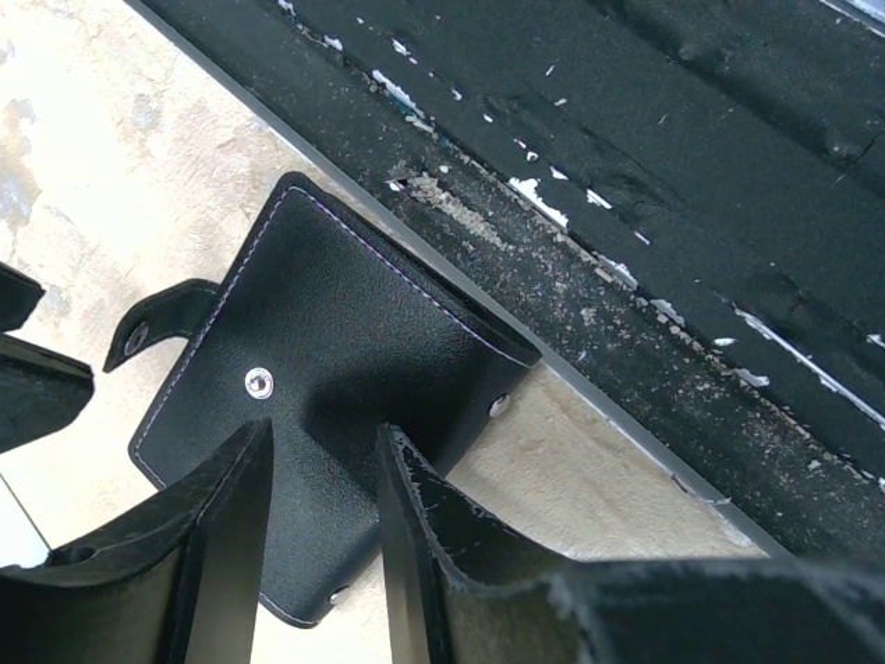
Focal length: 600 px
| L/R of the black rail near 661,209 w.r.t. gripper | Right |
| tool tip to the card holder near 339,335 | 2.6 centimetres |
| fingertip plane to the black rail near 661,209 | 2.3 centimetres |
